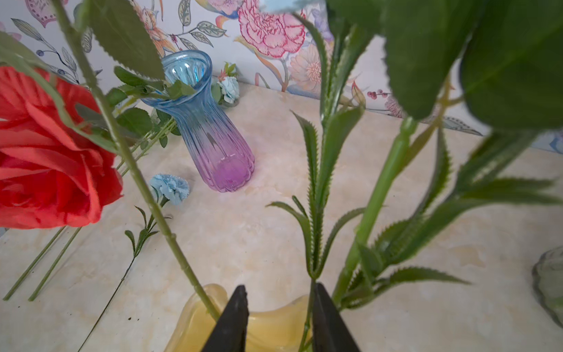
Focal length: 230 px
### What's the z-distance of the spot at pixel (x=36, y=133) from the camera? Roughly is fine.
about 11 cm

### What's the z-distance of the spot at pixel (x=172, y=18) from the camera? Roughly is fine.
about 56 cm

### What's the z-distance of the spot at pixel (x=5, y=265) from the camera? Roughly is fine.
about 46 cm

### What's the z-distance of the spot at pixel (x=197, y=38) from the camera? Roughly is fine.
about 57 cm

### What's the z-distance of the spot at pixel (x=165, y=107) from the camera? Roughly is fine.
about 27 cm

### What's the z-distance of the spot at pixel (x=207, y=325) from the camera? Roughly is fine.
about 14 cm

